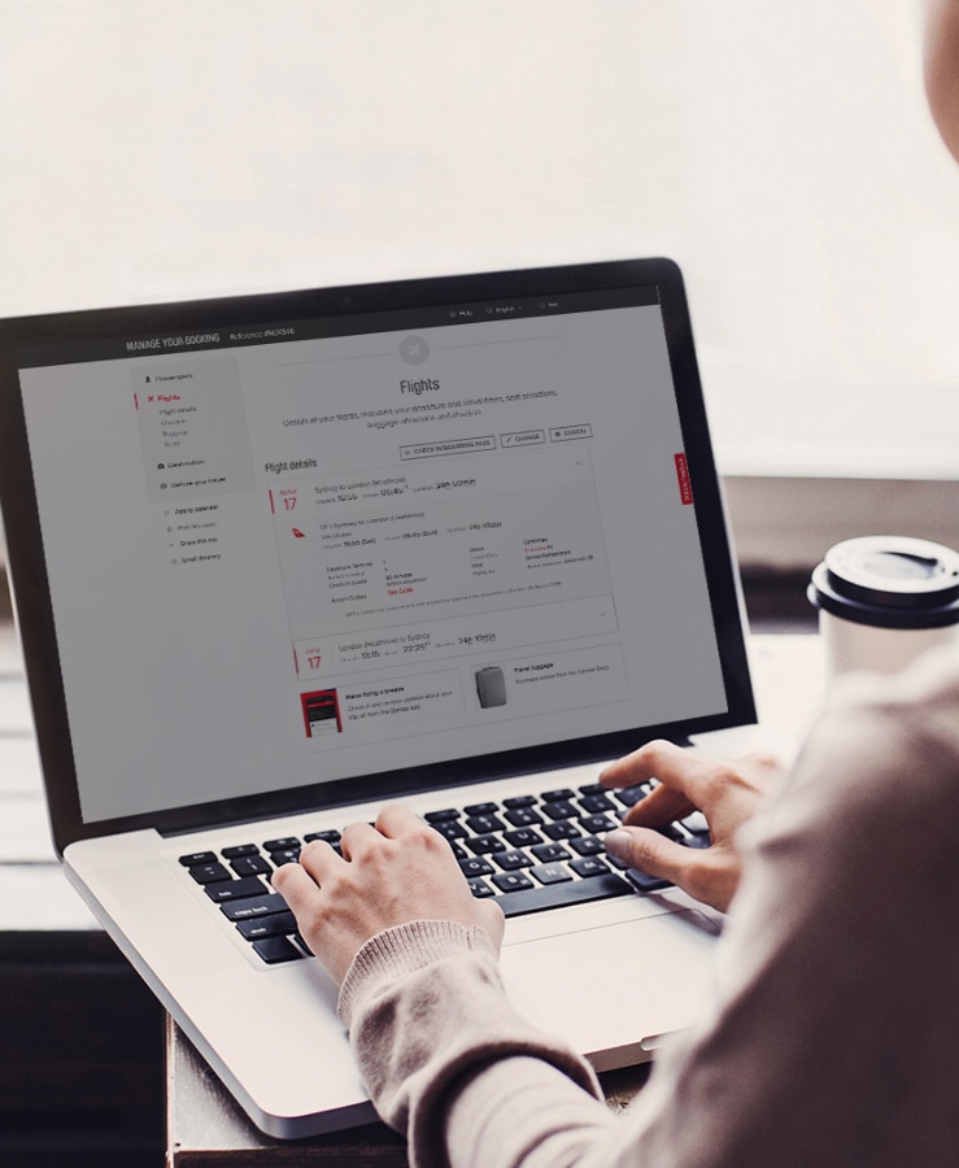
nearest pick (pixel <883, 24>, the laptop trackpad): The laptop trackpad.
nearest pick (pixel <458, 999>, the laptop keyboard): Pixel <458, 999>.
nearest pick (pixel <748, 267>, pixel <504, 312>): Pixel <504, 312>.
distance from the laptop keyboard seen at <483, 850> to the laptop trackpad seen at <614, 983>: 104 mm.
